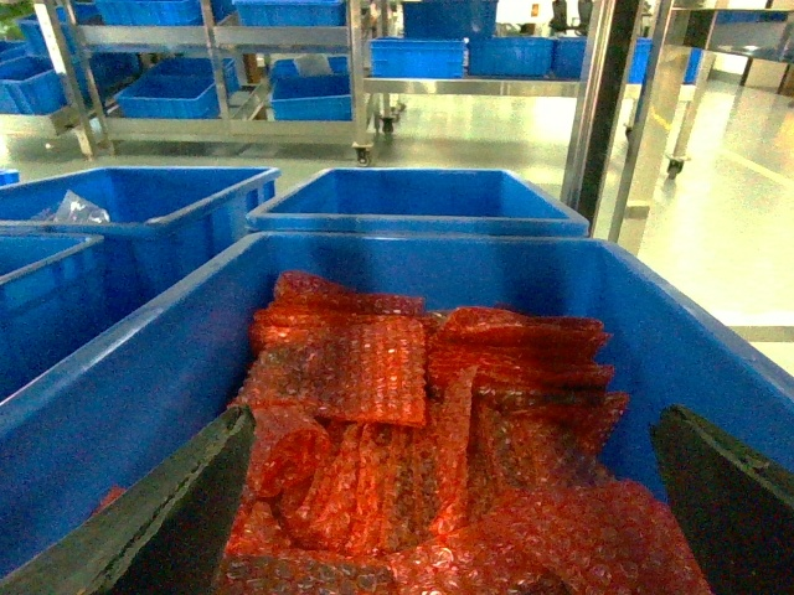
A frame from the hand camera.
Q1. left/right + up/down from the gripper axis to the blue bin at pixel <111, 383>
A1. 6.3 in left; 3.5 in down

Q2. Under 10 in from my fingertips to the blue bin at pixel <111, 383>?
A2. Yep

